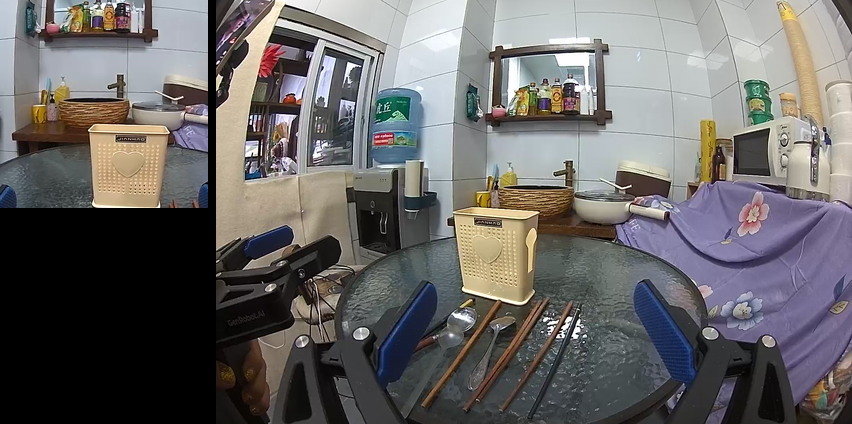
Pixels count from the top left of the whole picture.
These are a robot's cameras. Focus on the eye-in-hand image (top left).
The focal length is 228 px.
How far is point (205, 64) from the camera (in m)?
1.46
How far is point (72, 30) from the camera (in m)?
1.35
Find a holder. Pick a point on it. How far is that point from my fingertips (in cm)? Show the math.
Where the fingertips would meet: pixel (107, 178), depth ≈ 13.1 cm
Holder: pixel (128, 167), depth ≈ 40.1 cm
Forward = object depth - fingertip depth = 40.1 - 13.1 = 27.0 cm
Right of the fingertips ≈ 3.6 cm
Down from the fingertips ≈ 5.1 cm
Total distance = √(forward² + right² + down²) = √(27.0² + 3.6² + 5.1²) = 27.7 cm
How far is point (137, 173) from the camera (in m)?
0.40
